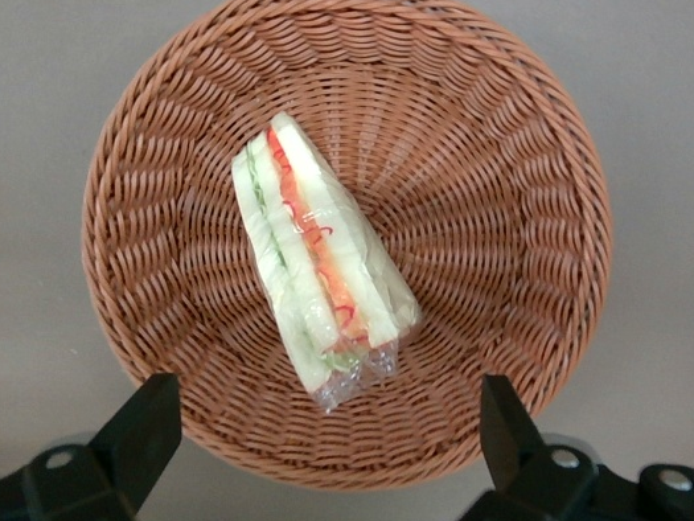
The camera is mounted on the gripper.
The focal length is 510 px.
Question: If the basket at (x=501, y=132) were pushed directly toward the centre of the photo, which way would it move in the image, right or left?
Answer: left

Question: Suppose someone pokes the basket at (x=501, y=132) so it slides right in the picture; does it go toward the centre or away from the centre of the frame?
Answer: away from the centre

